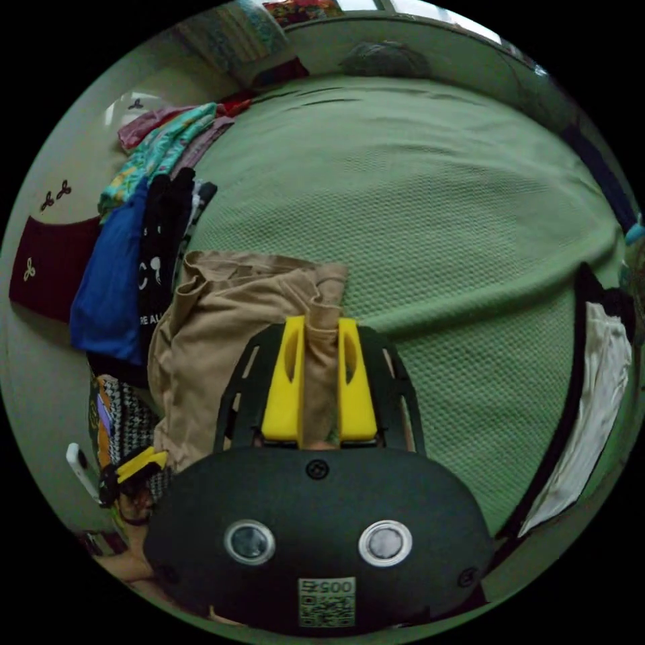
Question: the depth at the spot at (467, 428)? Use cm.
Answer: 14.3 cm.

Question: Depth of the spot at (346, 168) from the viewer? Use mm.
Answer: 224 mm.

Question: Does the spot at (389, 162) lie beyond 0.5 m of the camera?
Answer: Nope.

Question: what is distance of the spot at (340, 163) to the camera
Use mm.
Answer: 229 mm.

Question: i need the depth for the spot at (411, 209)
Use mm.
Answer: 192 mm.

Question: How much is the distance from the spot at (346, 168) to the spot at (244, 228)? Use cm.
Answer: 17.9 cm.

